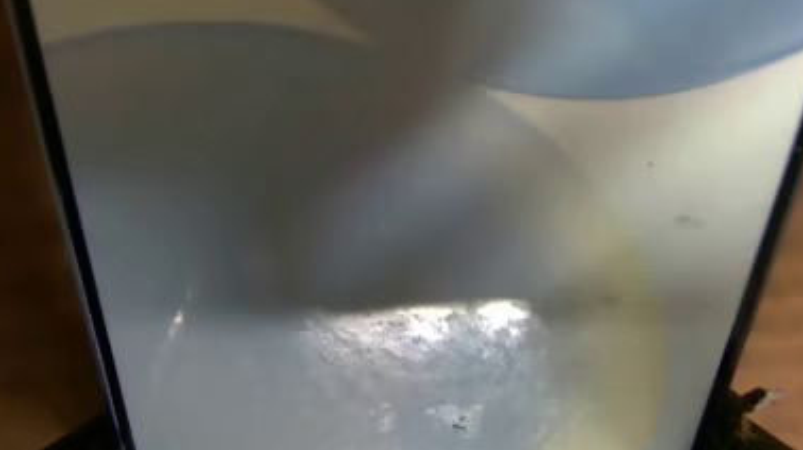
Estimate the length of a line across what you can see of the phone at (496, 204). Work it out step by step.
Actual size ≈ 7.6 cm
Endpoints: (60, 204), (787, 204)
Apparent size = 787 - 60 = 727 px
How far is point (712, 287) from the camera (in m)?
0.078
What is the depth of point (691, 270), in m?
0.077
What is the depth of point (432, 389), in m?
0.084
